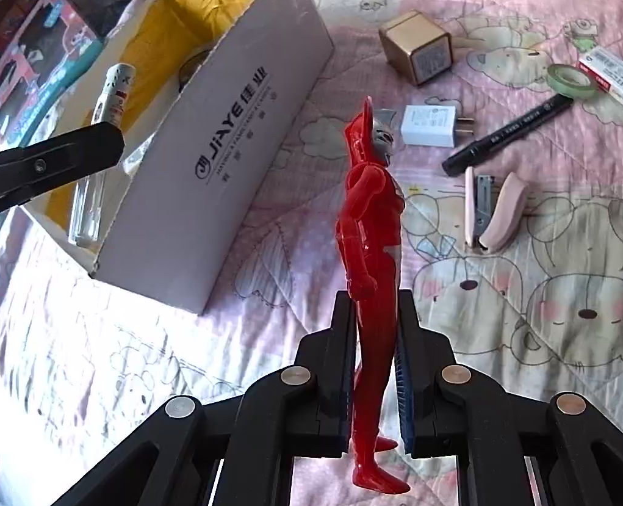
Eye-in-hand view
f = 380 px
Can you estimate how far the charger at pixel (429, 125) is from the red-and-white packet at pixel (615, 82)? Close to 7.0in.
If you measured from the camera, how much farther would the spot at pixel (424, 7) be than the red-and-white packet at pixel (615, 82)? by 4.9in
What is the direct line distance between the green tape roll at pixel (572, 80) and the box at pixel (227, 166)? Best guess: 12.2in.
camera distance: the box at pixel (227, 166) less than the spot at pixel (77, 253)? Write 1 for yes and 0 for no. 0
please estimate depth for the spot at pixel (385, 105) Roughly 12.4in.
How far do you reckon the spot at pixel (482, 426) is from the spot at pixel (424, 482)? Somewhere around 7.7in.
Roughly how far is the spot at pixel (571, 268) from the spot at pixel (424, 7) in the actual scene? Roughly 12.7in.
